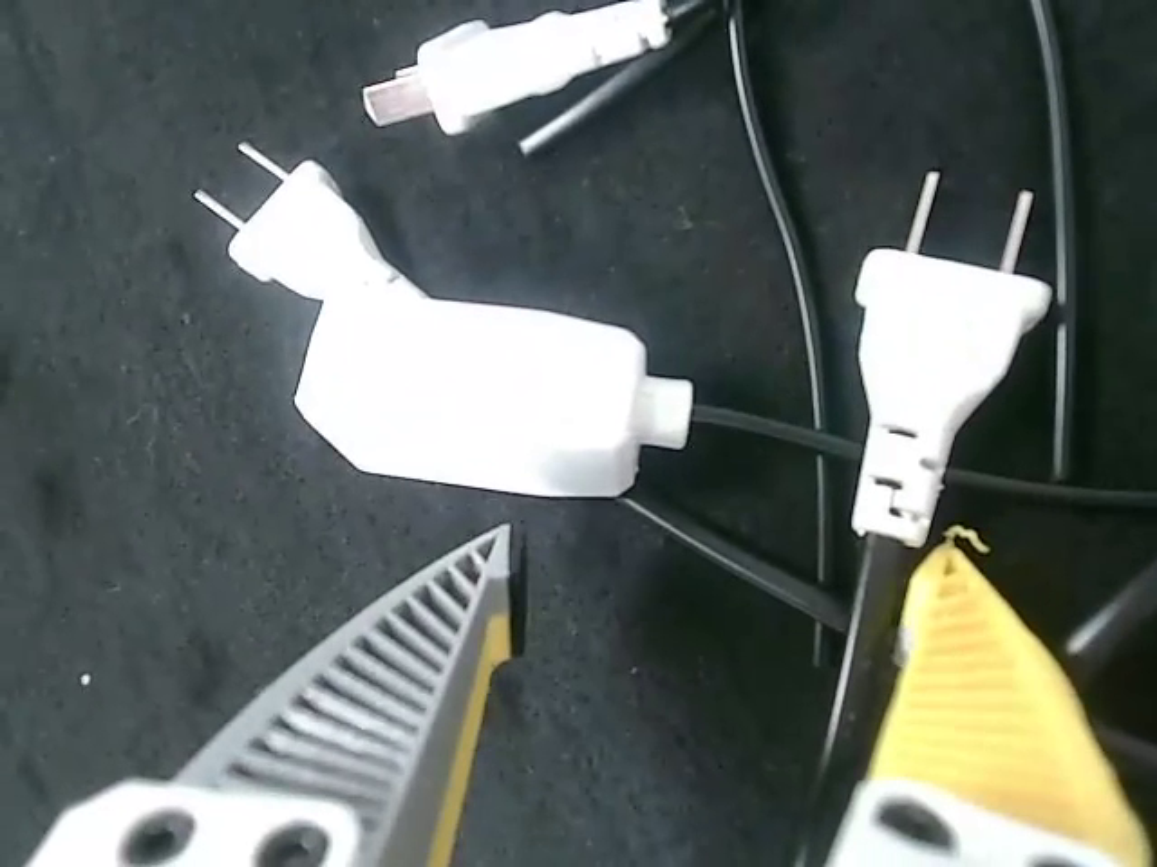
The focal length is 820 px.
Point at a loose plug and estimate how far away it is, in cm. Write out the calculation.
Pixel: (940, 326)
Endpoints: (864, 320), (993, 388)
Size in pixels = sqrt((993 - 864)^2 + (388 - 320)^2) = 146 px
Actual size ≈ 2.0 cm
Depth = focal length * actual size / size in pixels = 820 * 2.0 / 146 = 11.2 cm
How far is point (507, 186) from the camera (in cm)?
15.4
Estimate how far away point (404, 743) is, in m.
0.086
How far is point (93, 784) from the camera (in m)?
0.182
